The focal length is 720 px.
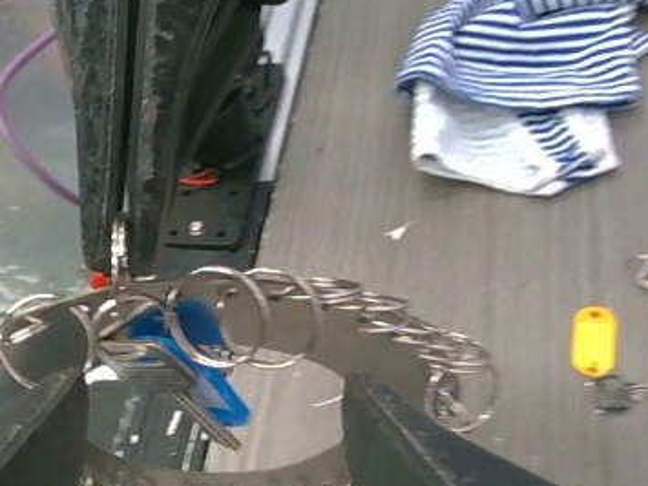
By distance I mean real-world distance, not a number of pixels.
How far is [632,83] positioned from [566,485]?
0.295 m

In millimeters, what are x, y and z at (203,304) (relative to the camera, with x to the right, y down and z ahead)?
(-27, 14, 156)

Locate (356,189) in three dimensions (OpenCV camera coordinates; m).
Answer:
(0.023, -0.040, 0.563)

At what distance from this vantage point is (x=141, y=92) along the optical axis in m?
0.136

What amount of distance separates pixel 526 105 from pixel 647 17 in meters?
0.146

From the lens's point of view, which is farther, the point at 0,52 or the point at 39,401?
the point at 0,52

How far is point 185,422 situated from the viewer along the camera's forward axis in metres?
0.465

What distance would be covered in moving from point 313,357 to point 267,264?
0.368m

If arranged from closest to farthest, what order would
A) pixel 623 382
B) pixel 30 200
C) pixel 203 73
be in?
pixel 203 73 → pixel 623 382 → pixel 30 200

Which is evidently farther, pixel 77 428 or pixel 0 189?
pixel 0 189

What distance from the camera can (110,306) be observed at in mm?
147

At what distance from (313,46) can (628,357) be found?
0.385 metres

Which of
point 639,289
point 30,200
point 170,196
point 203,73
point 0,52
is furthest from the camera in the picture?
point 0,52

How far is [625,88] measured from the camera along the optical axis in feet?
1.801

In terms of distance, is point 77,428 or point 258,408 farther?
point 258,408

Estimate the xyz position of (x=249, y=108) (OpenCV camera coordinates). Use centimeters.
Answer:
(-6.1, -10.6, 57.9)

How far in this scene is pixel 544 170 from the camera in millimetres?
527

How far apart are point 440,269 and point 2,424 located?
1.393 ft

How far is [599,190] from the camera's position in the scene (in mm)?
526

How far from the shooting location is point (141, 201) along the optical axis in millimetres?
143

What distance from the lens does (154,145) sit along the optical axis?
139 millimetres

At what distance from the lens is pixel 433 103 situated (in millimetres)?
554

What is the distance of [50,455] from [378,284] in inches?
16.05
